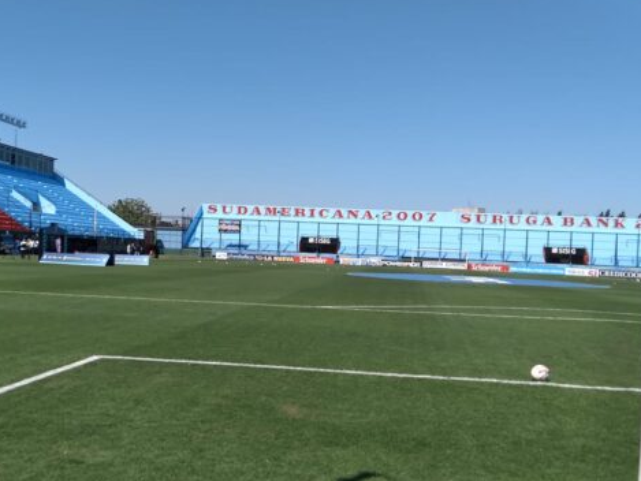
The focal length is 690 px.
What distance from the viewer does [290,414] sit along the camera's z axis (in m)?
6.04

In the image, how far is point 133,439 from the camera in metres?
5.08

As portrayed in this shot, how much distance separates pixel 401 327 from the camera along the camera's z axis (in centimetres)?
1296

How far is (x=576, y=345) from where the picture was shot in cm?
1177

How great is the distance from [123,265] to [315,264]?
71.0 ft

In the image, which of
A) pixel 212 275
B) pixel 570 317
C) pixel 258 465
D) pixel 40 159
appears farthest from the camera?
pixel 40 159

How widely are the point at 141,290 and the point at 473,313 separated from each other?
9169 mm

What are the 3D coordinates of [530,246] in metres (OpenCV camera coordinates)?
(20.90, 0.68, 70.64)

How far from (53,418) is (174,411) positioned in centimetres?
99

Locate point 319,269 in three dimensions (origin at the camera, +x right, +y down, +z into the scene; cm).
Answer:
(-11, 182, 4262)

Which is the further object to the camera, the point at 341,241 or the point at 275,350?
the point at 341,241

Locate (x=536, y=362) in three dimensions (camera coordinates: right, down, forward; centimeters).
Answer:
(295, 168, 964)

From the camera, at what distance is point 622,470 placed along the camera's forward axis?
4990 millimetres

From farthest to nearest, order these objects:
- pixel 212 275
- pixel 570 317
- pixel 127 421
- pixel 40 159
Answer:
1. pixel 40 159
2. pixel 212 275
3. pixel 570 317
4. pixel 127 421

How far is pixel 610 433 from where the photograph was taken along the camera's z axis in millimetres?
6039

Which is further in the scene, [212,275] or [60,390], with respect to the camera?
[212,275]

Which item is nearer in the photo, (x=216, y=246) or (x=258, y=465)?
(x=258, y=465)

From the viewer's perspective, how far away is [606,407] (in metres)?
7.05

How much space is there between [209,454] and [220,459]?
5.4 inches

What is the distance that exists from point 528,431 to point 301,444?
81.3 inches

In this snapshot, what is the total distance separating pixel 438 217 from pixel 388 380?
65571 mm

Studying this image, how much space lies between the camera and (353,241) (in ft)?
237

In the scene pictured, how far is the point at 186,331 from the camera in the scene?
11.0 m
